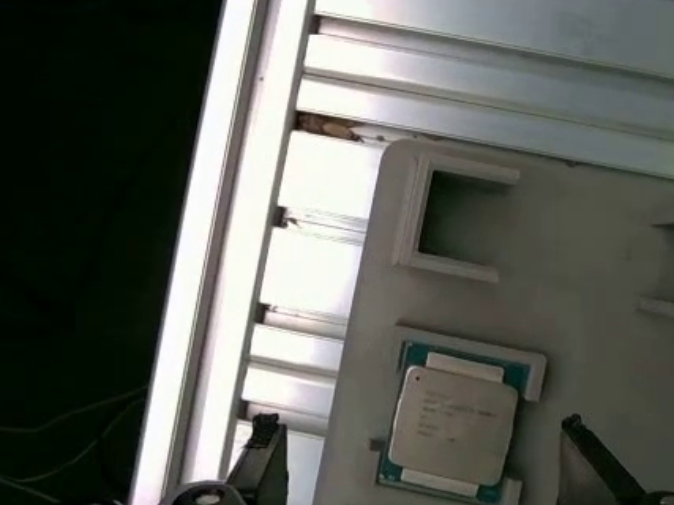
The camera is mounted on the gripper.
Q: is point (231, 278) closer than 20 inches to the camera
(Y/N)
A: Y.
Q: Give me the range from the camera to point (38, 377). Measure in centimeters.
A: 114.3 centimeters.
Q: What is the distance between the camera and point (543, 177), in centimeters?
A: 23.9 centimeters.
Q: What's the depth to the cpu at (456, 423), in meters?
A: 0.229 meters.
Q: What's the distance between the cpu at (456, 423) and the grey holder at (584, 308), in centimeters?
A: 6.7 centimeters.
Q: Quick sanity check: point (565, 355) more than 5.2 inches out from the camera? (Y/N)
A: Y.
